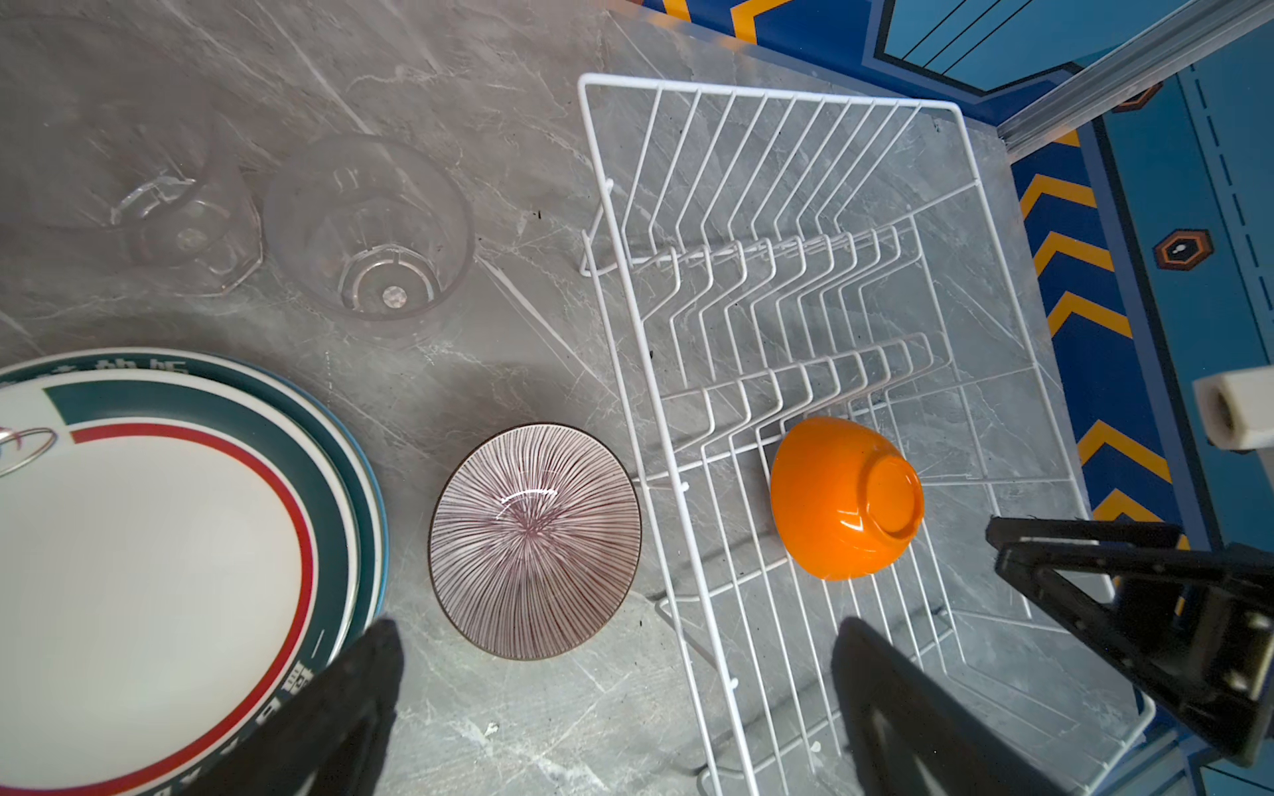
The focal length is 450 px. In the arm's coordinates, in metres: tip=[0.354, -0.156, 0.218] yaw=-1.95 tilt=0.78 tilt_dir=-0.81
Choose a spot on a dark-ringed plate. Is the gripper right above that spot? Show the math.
Dark-ringed plate: pixel (158, 551)
Going straight down, the gripper lands at: (494, 553)
Gap right in the picture ≈ -0.151 m
Gap up in the picture ≈ 0.009 m
Picture right, in the arm's axes = (cos(yaw), sin(yaw)) = (cos(-1.95), sin(-1.95)) = (-0.370, -0.929)
Picture up, in the arm's axes = (-sin(yaw), cos(yaw)) = (0.929, -0.370)
Move = gap right × picture right + gap up × picture up = -0.151 × (-0.370, -0.929) + 0.009 × (0.929, -0.370) = (0.064, 0.137) m
Goal = tip + move = (0.354, -0.156) + (0.064, 0.137) = (0.418, -0.019) m
Distance to move = √(0.064² + 0.137²) = 0.151 m
Lined up (within 0.02 m)? 0.151 ≥ 0.02, so no
